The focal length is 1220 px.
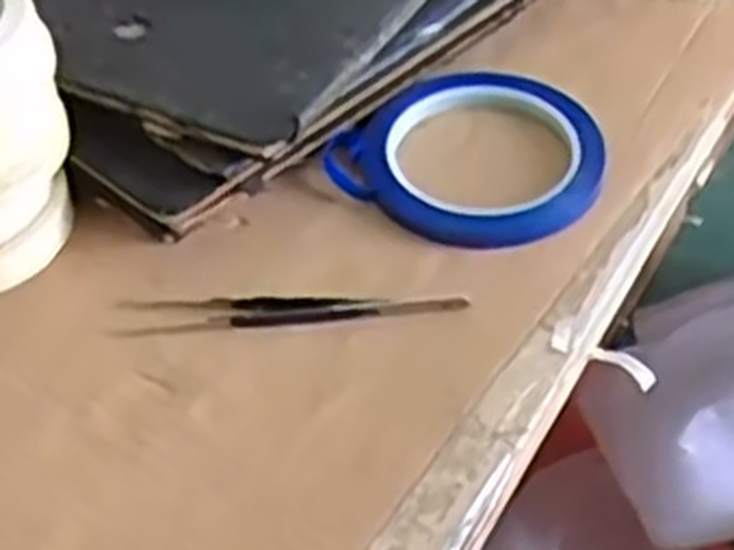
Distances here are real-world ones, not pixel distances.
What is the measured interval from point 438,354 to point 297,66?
130 mm

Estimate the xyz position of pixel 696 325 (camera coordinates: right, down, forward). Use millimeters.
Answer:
(277, 43, 1015)

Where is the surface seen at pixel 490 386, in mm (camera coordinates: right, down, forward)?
(45, 41, 446)

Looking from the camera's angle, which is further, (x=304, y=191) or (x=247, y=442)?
(x=304, y=191)

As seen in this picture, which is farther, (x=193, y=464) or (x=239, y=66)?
(x=239, y=66)

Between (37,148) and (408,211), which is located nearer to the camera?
(37,148)

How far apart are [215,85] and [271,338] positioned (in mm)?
104

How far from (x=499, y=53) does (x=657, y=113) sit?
8.4 centimetres

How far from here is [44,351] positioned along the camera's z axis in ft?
1.532

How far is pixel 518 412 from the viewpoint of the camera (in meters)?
0.440

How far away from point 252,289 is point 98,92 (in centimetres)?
9.8

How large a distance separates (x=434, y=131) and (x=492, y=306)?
0.111 meters

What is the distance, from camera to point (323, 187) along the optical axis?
1.705ft

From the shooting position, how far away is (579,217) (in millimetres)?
505

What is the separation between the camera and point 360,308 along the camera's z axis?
469mm

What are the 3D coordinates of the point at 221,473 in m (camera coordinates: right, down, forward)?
(-0.050, 0.069, 0.424)

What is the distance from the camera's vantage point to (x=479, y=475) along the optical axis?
0.425 metres

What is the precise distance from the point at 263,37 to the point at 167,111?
55mm

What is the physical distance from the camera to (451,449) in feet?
1.412

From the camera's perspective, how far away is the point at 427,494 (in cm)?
41.8

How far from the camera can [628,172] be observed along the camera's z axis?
0.524 meters
